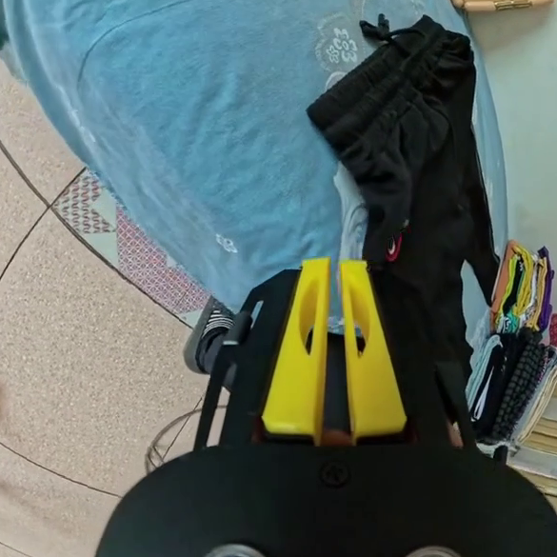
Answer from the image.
From where this photo was taken, how far away is pixel x=162, y=80 (millimetres)? Reply in plain English. Pixel x=162, y=80 sits about 170 mm away.
From where this photo was taken, how far away is pixel x=352, y=174 (millimetres)? Reply in plain English. Pixel x=352, y=174 sits about 283 mm away.
From where this photo was taken, how far away is pixel x=291, y=61 (millimetres)? Reply in plain English. Pixel x=291, y=61 sits about 219 mm away.
From where this photo was taken, how far away is pixel x=426, y=227 (millimetres)? Reply in plain English. Pixel x=426, y=227 sits about 413 mm away.
From where this photo was taken, how far away is pixel x=384, y=107 (millimetres)? Reply in plain English. Pixel x=384, y=107 sits about 270 mm away.
From where this photo was taken, how far away is pixel x=447, y=56 (millimetres)? Reply in plain English. Pixel x=447, y=56 sits about 318 mm away.
Need depth of pixel x=394, y=78 from the camera. Measure in millimetres. Reply in plain English. I'd say 274 mm.
Distance between pixel x=291, y=61 and pixel x=447, y=56 please
Measure in millimetres. Reply in plain English. ~359 mm
